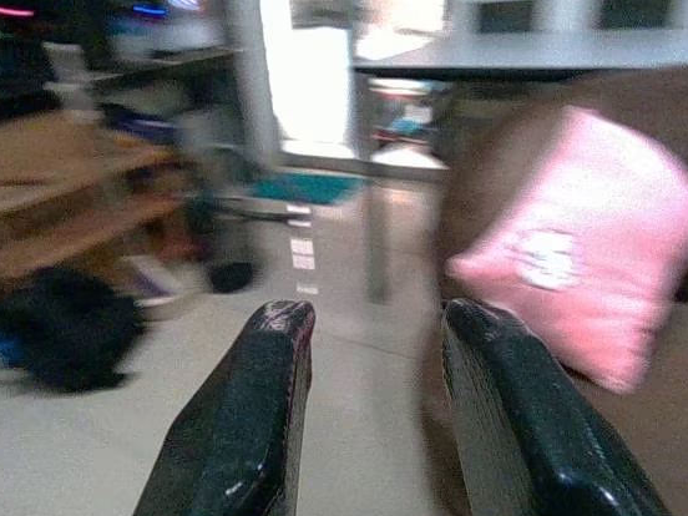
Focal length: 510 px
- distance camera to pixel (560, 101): 87.9 cm
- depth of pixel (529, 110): 87.6 cm
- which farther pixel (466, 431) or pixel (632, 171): pixel (632, 171)
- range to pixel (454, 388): 9.8 cm
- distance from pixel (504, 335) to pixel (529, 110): 89.0 cm
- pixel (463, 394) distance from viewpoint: 9.1 cm
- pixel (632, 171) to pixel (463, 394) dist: 75.6 cm
